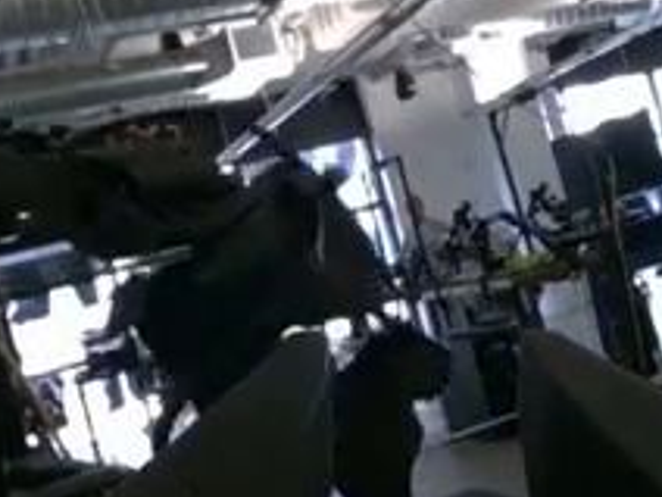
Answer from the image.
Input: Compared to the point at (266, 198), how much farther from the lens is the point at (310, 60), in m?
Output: 4.74 m
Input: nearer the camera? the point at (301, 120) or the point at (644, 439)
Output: The point at (644, 439)
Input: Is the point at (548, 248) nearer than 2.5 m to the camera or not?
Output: No
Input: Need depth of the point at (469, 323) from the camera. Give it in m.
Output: 4.85 m
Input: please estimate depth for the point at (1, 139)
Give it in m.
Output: 0.59 m
